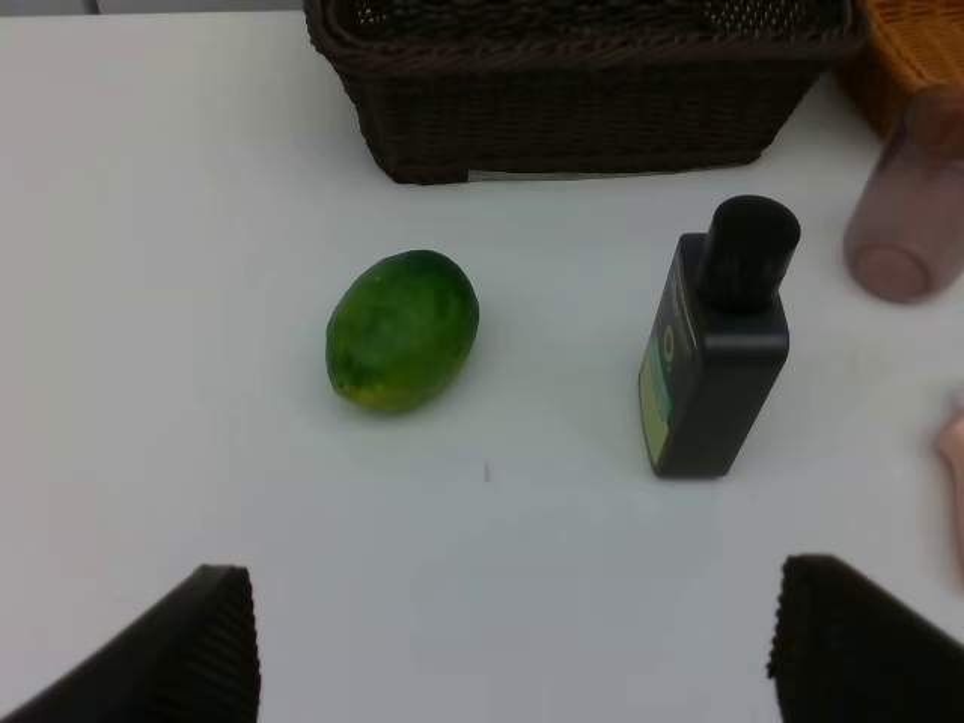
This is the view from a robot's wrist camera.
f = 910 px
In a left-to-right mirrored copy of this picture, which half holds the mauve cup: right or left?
left
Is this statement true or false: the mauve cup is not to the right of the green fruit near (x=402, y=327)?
false
